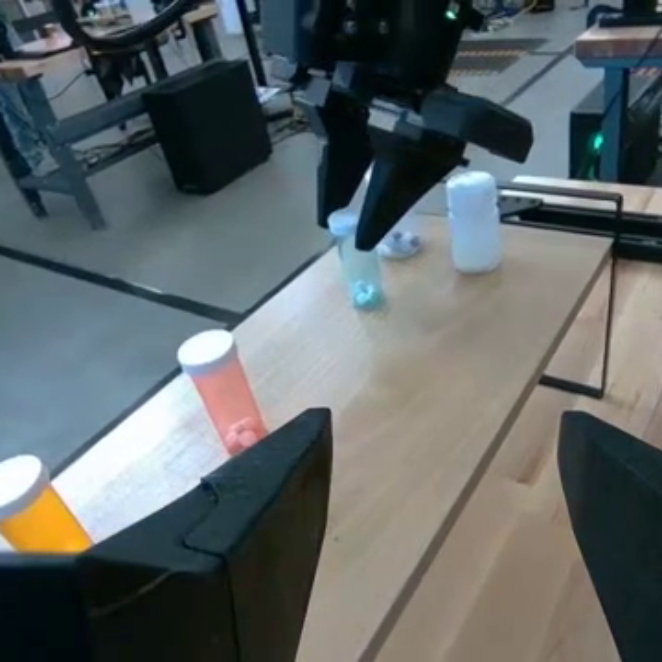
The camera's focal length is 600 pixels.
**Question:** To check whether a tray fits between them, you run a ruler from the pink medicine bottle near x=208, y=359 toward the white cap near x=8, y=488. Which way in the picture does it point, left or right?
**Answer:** Left

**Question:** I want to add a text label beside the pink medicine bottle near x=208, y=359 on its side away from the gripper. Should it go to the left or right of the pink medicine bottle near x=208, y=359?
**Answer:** Left

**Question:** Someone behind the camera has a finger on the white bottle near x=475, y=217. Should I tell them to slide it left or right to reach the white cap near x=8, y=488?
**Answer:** Left

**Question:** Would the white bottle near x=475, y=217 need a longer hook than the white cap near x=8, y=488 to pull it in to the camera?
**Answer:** Yes

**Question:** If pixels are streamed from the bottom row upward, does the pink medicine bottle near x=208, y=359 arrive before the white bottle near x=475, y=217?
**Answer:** Yes

